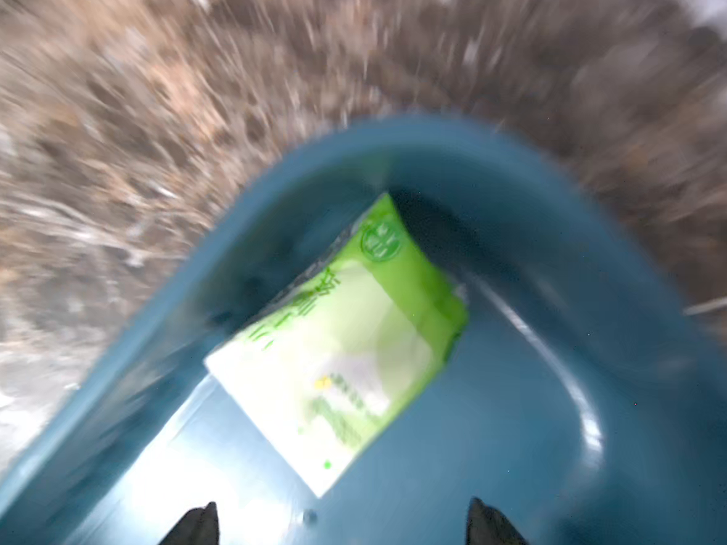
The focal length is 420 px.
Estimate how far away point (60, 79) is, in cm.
14.7
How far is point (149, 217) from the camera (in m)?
0.153
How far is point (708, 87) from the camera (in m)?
0.146
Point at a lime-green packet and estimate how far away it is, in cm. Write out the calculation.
Position in the image: (324, 370)
Endpoints: (260, 430), (436, 267)
Size in pixels = √((436 − 260)² + (430 − 267)²) = 240 px
Physical size ≈ 6.9 cm
Depth = focal length × physical size / size in pixels = 420 × 6.9 / 240 = 12.1 cm
